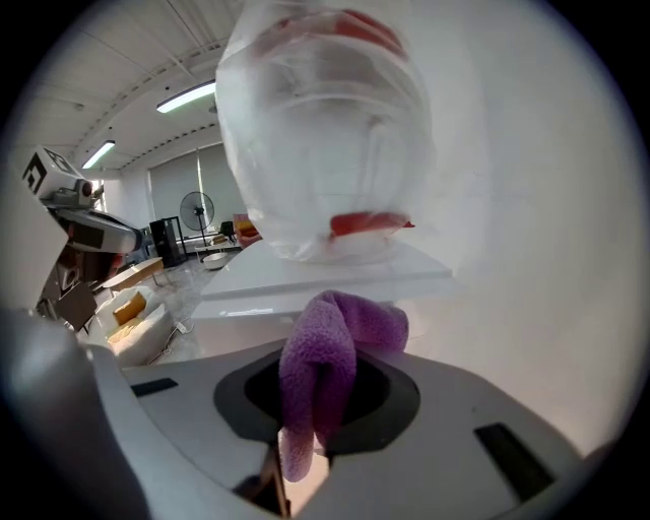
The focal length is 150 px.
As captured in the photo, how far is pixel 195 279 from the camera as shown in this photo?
1994mm

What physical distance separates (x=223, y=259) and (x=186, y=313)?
127.1 cm

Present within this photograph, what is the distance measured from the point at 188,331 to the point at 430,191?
1.911m

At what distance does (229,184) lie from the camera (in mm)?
2919

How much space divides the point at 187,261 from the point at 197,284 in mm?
1597

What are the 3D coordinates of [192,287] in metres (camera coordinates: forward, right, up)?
(1.764, -1.850, -0.388)

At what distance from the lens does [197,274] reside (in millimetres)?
2152

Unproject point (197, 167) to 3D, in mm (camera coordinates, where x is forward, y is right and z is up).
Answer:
(2612, -2904, 2166)

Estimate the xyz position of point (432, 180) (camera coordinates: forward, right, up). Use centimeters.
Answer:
(40.4, 35.6, 26.3)

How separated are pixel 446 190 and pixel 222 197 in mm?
3947

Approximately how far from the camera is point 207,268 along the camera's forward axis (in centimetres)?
227.2

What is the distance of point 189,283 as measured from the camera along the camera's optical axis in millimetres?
1863

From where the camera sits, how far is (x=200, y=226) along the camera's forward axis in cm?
264.8

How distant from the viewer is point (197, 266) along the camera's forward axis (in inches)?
97.77

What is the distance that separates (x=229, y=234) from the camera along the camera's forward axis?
3146 mm

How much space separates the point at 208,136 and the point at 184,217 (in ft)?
6.381

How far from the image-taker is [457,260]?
355mm
